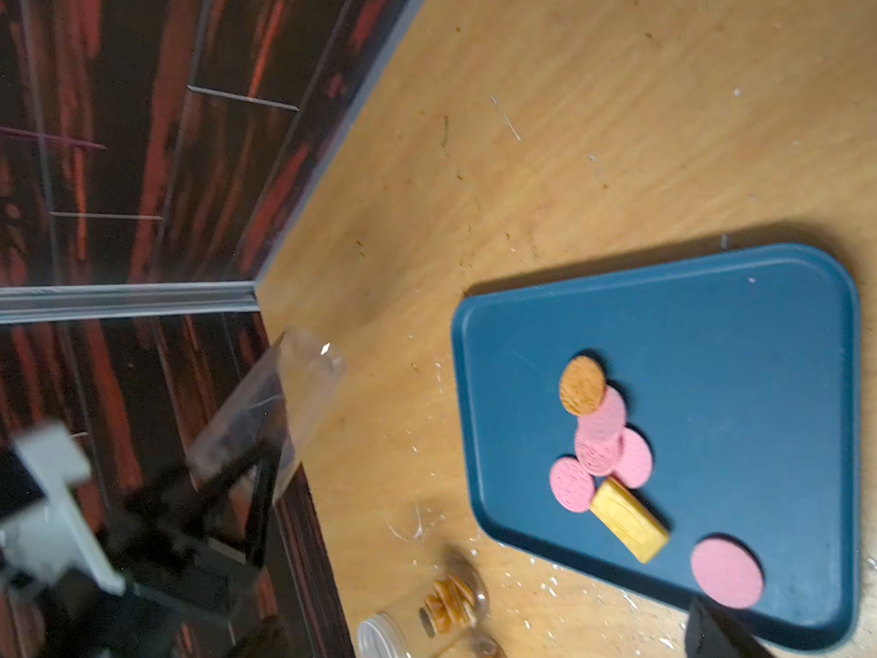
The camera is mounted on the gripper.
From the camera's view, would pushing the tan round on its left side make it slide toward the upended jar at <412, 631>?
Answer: no
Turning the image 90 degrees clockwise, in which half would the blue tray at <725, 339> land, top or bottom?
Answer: bottom
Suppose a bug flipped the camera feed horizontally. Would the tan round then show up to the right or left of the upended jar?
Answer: left
